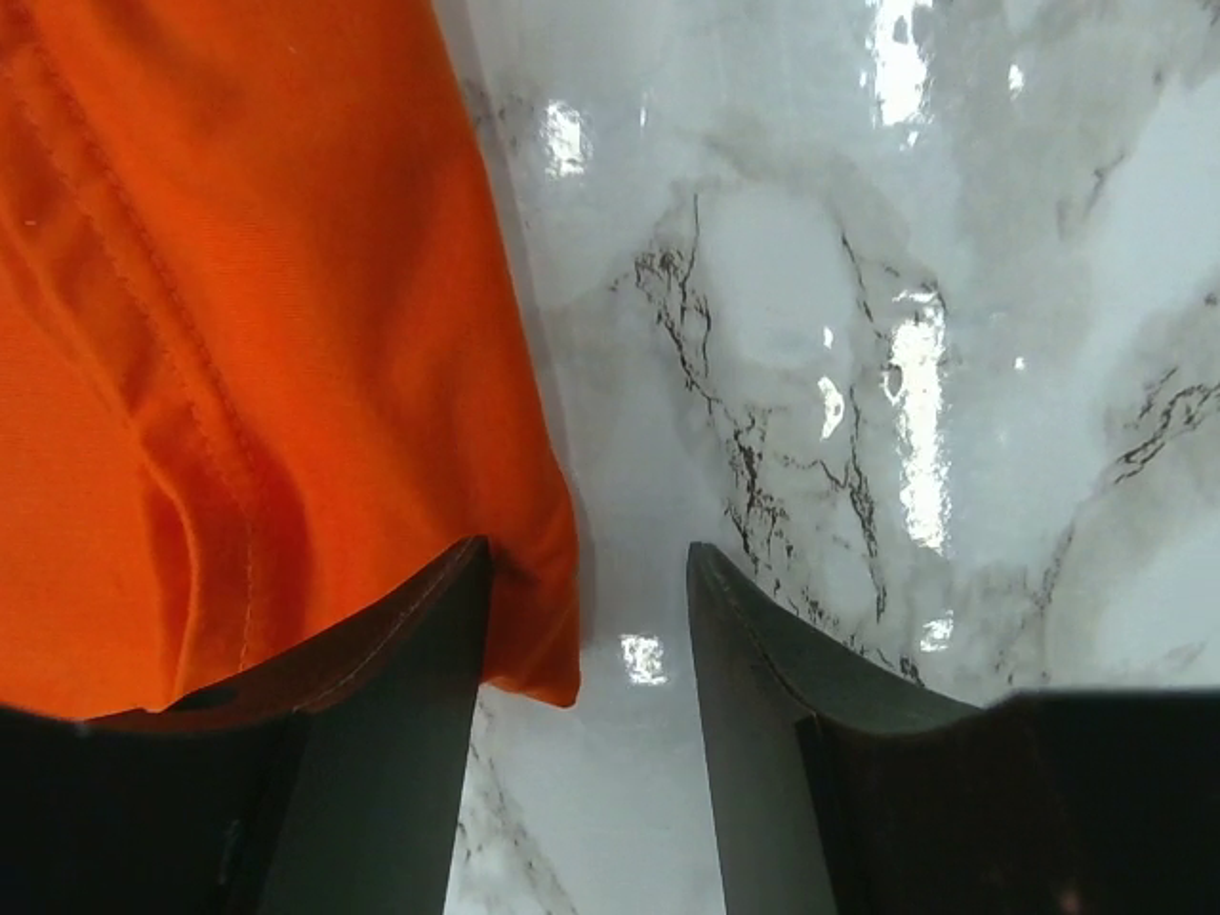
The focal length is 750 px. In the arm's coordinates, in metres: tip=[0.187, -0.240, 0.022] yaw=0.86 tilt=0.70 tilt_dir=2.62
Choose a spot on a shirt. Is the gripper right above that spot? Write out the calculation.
Shirt: at (248, 344)
Spot straight below the gripper: (584, 558)
Offset right in the image ~ -0.058 m
Offset up in the image ~ 0.043 m
Image right, in the arm's axes = (cos(yaw), sin(yaw)) = (cos(0.86), sin(0.86)) = (0.652, 0.758)
Image up, in the arm's axes = (-sin(yaw), cos(yaw)) = (-0.758, 0.652)
Move = offset right * image right + offset up * image up = -0.058 * (0.652, 0.758) + 0.043 * (-0.758, 0.652) = (-0.070, -0.016) m
New position = tip + move = (0.187, -0.240) + (-0.070, -0.016) = (0.117, -0.256) m
Distance to move = sqrt((-0.070)**2 + (-0.016)**2) = 0.072 m
Lined up (within 0.02 m)? 0.072 >= 0.02, so no
